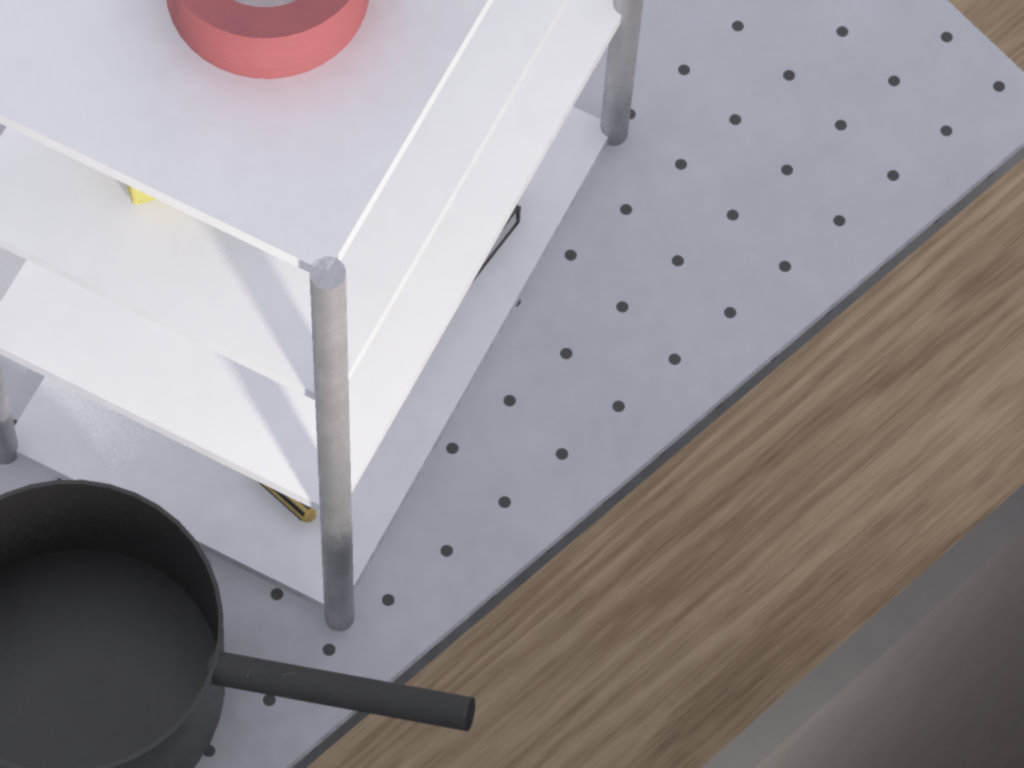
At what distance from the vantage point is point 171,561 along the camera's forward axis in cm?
272.3

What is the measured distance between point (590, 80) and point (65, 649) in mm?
556

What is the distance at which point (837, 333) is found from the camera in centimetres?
373.8

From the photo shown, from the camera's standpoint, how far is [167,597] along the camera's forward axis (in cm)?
275.0

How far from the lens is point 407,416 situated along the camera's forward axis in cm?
279.7

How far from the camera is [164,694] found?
2.723 m

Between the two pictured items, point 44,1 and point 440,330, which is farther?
point 440,330

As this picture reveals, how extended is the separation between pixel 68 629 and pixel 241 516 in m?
0.138

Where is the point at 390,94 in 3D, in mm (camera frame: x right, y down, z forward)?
(-67, -161, 2286)

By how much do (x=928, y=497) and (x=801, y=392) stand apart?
0.491ft

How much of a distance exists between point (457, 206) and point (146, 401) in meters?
0.240

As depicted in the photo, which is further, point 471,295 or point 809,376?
point 809,376

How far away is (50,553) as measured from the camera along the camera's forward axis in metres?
2.760

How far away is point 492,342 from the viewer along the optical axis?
2.823 m

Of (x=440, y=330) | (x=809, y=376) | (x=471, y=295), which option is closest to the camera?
(x=440, y=330)

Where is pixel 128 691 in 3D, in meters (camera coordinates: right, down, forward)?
(-0.253, 0.203, 2.723)

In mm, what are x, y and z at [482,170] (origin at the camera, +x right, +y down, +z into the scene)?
(-19, -138, 2670)

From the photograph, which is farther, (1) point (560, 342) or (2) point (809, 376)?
(2) point (809, 376)

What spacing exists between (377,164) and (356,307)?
18.1 centimetres

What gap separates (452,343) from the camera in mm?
2819

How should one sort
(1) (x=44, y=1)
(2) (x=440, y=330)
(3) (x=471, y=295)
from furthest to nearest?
(3) (x=471, y=295) → (2) (x=440, y=330) → (1) (x=44, y=1)

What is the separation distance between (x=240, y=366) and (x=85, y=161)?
0.363m

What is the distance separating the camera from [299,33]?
2.246 meters
